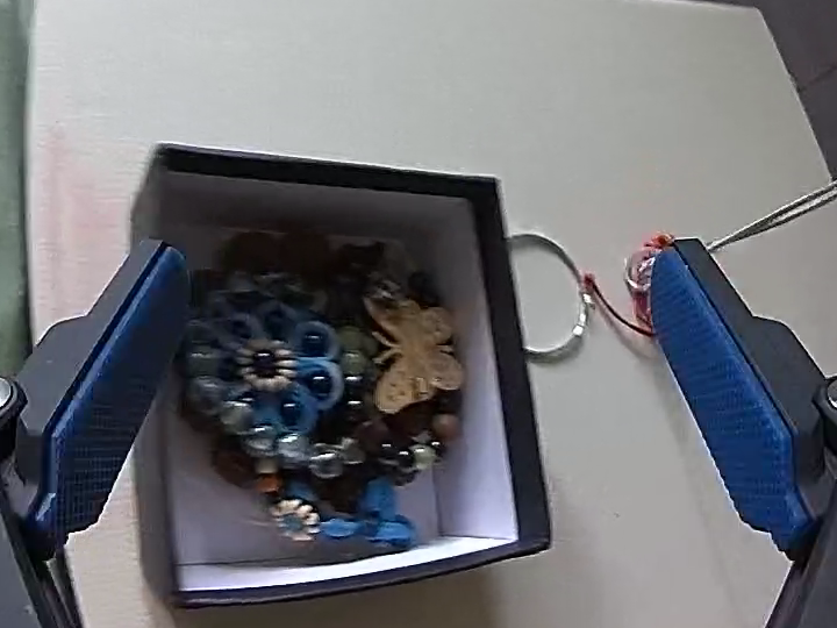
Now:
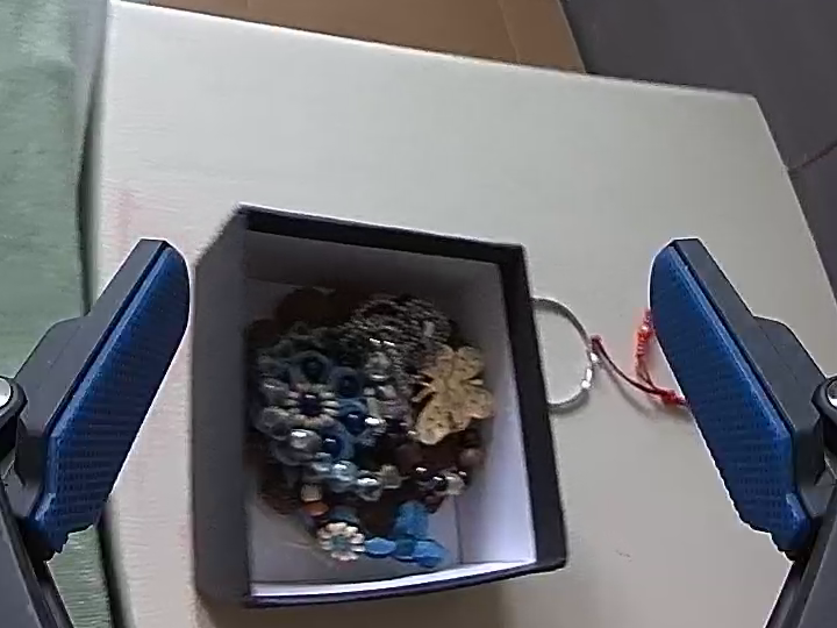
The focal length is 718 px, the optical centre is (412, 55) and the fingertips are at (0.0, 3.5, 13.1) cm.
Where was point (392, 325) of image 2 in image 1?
[350, 272]
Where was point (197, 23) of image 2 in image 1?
out of view
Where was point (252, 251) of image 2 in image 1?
[180, 194]
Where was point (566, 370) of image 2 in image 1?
[555, 314]
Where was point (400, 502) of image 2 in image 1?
[363, 479]
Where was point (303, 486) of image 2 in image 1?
[256, 458]
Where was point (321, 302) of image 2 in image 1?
[270, 248]
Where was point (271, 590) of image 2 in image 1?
[219, 579]
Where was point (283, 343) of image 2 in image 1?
[224, 295]
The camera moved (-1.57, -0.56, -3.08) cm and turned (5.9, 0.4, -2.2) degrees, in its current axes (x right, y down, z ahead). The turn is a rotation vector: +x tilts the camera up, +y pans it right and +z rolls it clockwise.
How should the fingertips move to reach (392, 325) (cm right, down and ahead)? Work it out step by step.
Match in image 1: (350, 272)
Lens distortion: small
Corrected for the turn = (350, 272) rotated by (-5.9, -0.4, 2.2) degrees = (332, 353)
Shift in x = 332 - 392 = -60 px
Pixels from centre = 332 - 412 = -80 px
Depth = (focal length * move right - pixels from centre * move ahead) / shift = (718 * (-1.57) - (-80) * (-3.08)) / (-60) = (-1127.26 - 246.4) / (-60) = -1373.66 / (-60) = 22.9 cm
Right of the camera: about -0.7 cm
Down from the camera: about 9.1 cm
From the fingertips = (right, down, depth) - fingertips = (-0.7, 9.1, 22.9) - (0.0, 3.5, 13.1) = (-0.7, 5.6, 9.8) cm
If I closed now, would that point be between the fingertips? no
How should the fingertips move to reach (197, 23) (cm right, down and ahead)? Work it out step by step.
Match in image 1: out of view, so can't triangulate
Depth by eye: about 29.4 cm
Right of the camera: about -9.1 cm
Down from the camera: about -1.4 cm
From the fingertips = (right, down, depth) - fingertips = (-9.1, -1.4, 29.4) - (0.0, 3.5, 13.1) = (-9.1, -4.9, 16.3) cm
If I closed now, would that point be between the fingertips? no
